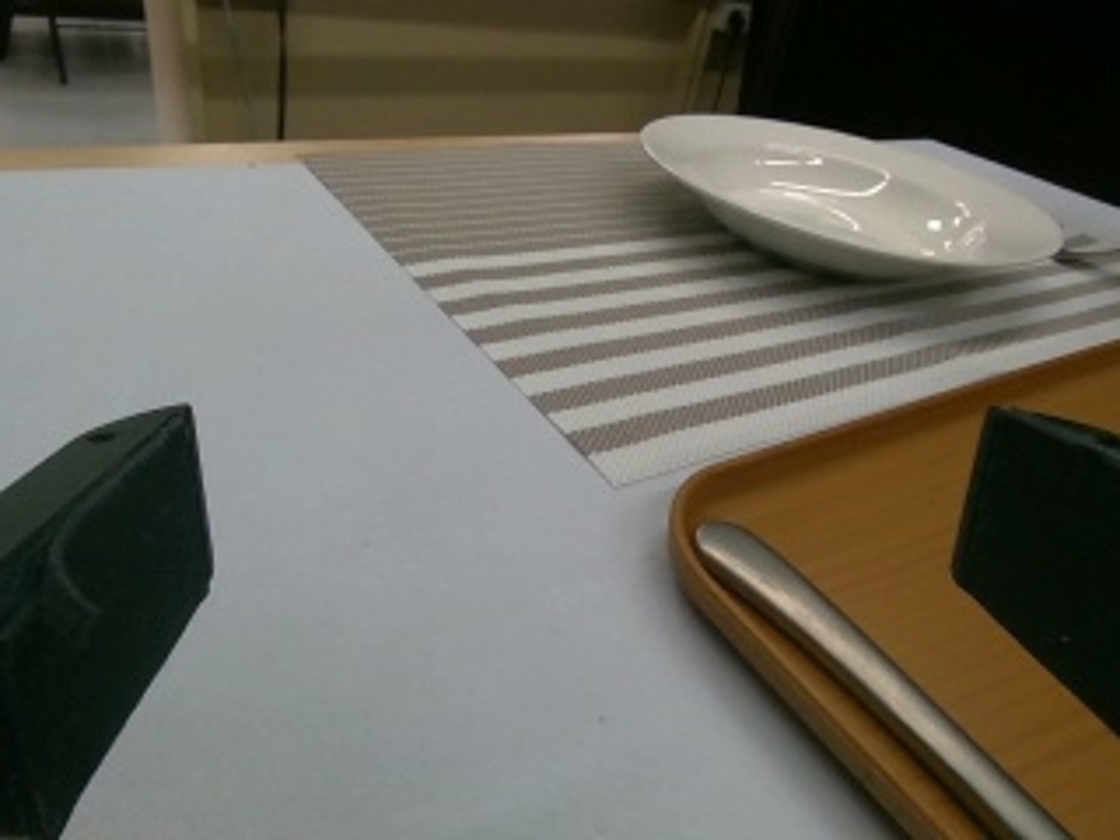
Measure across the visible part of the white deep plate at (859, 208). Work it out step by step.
Actual span ≈ 18.6 cm
Edges: (651, 156), (1048, 255)
Span in the image = √((1048 - 651)² + (255 - 156)²) = 409 px
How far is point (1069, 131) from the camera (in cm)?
108.8
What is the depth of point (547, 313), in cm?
30.5
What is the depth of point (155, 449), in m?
0.080
